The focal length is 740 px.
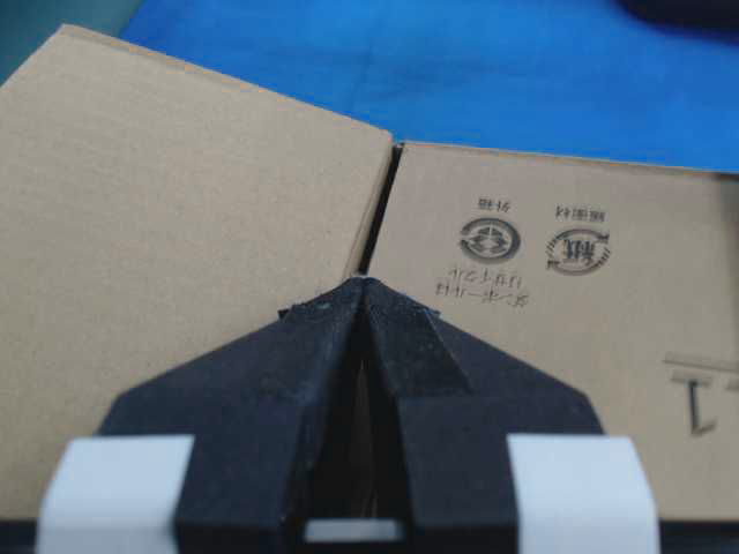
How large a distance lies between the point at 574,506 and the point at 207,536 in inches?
1.27

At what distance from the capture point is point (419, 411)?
0.251ft

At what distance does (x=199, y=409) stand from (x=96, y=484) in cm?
1.3

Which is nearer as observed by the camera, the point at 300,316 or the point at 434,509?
the point at 434,509

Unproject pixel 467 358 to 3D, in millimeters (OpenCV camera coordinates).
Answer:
(14, 11, 94)

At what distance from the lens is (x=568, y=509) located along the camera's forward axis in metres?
0.065

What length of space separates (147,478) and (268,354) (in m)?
0.031

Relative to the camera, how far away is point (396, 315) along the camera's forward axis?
4.75 inches

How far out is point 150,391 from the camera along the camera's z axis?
7.8cm

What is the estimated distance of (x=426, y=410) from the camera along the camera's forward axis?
7.7 centimetres

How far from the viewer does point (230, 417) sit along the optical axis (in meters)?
0.074

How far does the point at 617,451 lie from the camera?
0.070m

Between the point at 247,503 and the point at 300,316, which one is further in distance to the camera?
the point at 300,316

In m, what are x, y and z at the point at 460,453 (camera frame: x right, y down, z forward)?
(0.010, 0.017, 0.071)

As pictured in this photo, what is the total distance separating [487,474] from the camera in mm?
68

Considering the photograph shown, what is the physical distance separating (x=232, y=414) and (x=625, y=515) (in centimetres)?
3.8

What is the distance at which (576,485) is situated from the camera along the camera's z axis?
2.64 inches

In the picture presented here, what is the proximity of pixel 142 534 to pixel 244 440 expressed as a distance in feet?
0.041

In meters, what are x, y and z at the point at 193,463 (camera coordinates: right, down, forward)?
(-0.015, 0.018, 0.068)
